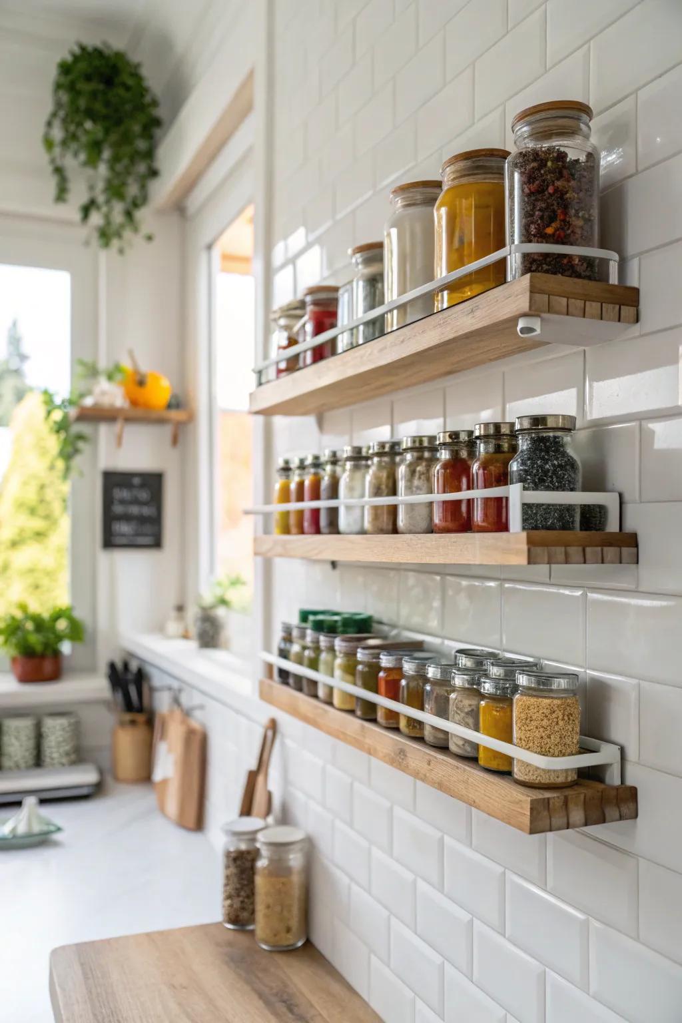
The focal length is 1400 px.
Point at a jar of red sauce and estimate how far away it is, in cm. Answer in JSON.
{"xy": [492, 475], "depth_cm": 126.7}
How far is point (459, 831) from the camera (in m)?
1.455
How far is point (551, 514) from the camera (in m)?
1.192
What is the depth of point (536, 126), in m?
1.203
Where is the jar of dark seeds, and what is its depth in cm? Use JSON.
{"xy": [546, 469], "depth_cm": 120.4}
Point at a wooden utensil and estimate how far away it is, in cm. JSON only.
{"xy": [260, 778], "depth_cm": 196.6}
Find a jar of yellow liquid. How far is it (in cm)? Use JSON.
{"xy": [469, 223], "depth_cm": 127.7}
